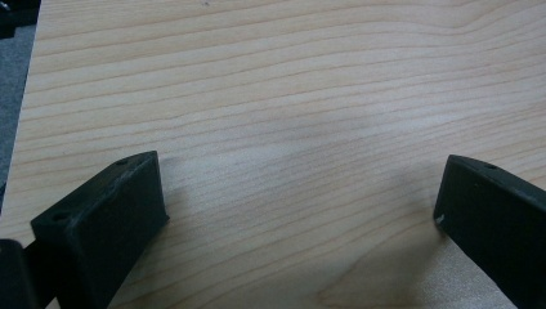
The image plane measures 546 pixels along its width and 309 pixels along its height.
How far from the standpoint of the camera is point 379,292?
0.098 meters

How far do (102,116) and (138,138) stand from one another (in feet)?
0.067

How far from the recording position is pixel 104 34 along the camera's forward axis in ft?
0.458

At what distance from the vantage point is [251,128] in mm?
122

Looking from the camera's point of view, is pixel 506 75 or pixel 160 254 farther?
pixel 506 75

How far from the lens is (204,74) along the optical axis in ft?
0.435

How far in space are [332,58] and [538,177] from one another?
0.339 ft

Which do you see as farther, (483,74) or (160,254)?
(483,74)

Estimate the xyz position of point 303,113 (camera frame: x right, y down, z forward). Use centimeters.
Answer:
(1.4, -1.8, 12.6)

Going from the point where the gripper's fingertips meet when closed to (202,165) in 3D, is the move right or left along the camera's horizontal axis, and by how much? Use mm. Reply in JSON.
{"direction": "left", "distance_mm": 38}

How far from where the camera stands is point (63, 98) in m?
0.123

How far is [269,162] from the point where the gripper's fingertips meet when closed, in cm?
1.2

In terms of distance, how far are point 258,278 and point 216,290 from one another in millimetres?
15

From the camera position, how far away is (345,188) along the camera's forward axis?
0.372 feet

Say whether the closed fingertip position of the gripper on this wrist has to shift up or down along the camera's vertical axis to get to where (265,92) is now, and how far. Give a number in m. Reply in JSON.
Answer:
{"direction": "up", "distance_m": 0.037}

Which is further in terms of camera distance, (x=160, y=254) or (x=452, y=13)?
(x=452, y=13)

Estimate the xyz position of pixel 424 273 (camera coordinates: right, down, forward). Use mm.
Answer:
(55, 43, 101)

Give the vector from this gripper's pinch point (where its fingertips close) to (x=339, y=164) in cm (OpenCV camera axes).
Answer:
(1.8, -0.3, 0.4)

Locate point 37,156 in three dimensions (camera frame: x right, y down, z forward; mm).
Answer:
(-94, 1, 110)

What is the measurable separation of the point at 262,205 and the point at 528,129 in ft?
0.416

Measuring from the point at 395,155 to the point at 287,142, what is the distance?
47mm

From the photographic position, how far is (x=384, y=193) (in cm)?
11.3

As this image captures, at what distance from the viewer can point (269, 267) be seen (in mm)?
100

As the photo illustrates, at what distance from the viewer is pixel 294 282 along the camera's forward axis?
0.098m

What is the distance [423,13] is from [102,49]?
172 mm
